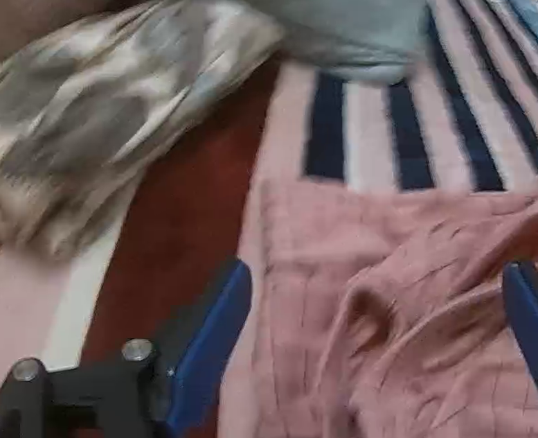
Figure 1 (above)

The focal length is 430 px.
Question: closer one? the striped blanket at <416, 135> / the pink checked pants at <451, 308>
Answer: The pink checked pants

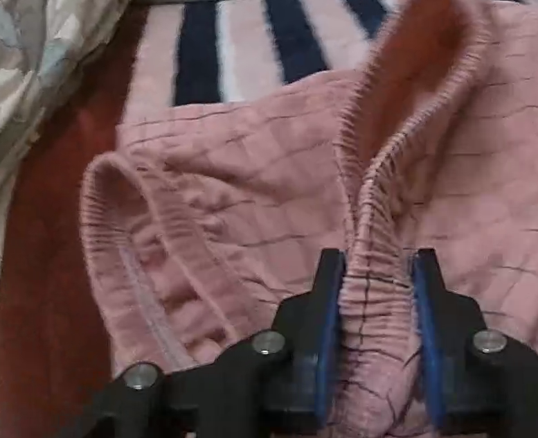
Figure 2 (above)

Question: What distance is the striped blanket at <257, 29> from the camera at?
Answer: 11.9 inches

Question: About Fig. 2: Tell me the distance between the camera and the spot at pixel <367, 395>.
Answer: 4.3 inches

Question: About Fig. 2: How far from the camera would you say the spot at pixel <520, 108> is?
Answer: 6.4 inches

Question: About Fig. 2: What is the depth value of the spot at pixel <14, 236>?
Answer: 8.4 inches

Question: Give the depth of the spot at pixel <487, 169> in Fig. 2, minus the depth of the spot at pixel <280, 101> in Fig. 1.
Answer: -8.1 inches

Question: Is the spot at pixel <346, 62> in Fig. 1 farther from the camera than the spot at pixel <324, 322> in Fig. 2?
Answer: Yes

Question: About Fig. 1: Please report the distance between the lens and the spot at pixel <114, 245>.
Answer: 9.7 inches

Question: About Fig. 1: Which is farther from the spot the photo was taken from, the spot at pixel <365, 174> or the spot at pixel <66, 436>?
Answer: The spot at pixel <365, 174>

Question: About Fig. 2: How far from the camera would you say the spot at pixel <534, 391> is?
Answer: 2.3 inches

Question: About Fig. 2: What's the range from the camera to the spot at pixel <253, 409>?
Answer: 2.7 inches

